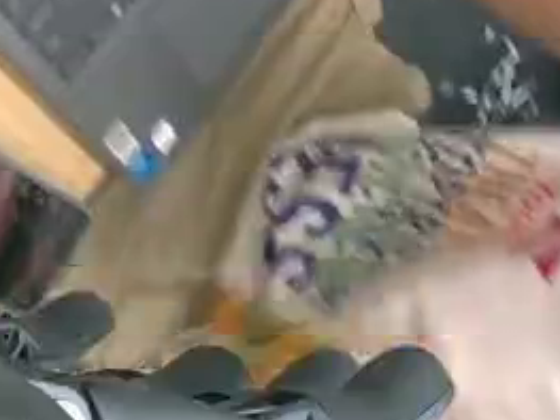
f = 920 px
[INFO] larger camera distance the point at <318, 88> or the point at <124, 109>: The point at <318, 88>.
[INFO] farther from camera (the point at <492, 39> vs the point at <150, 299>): The point at <492, 39>.
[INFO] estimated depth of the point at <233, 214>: 0.831 metres.
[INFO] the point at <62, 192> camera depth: 0.546 metres.
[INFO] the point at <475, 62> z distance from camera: 2.313 metres.
